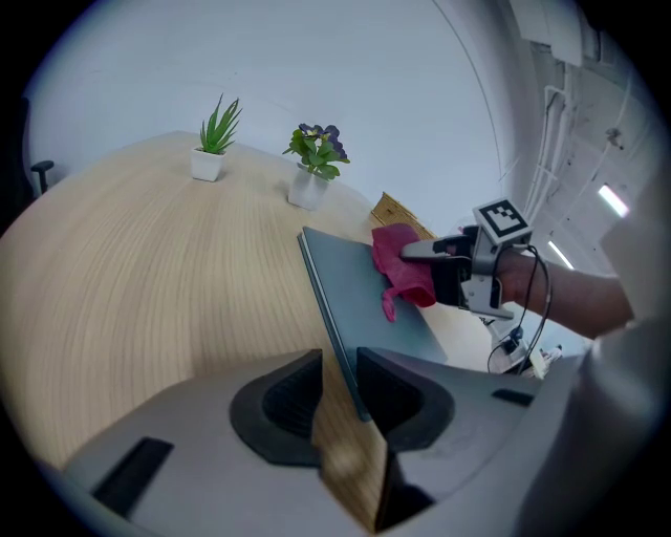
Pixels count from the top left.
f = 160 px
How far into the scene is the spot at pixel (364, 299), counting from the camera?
About 6.8 in.
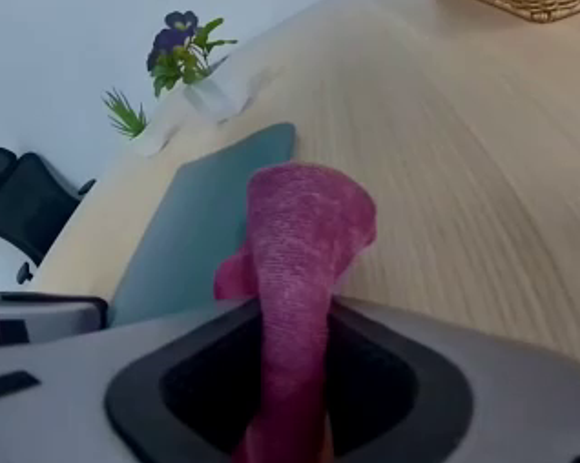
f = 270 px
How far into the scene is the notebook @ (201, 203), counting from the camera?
About 9.3 in.
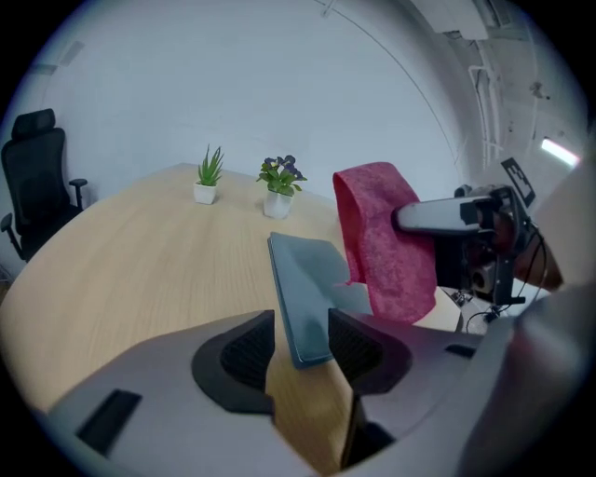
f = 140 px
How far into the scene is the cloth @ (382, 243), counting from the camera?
About 4.4 in.
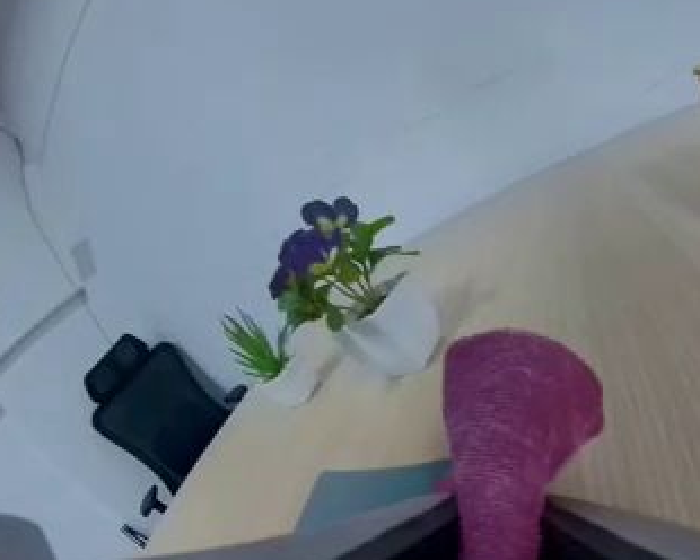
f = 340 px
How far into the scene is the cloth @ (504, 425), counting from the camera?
About 3.3 in.
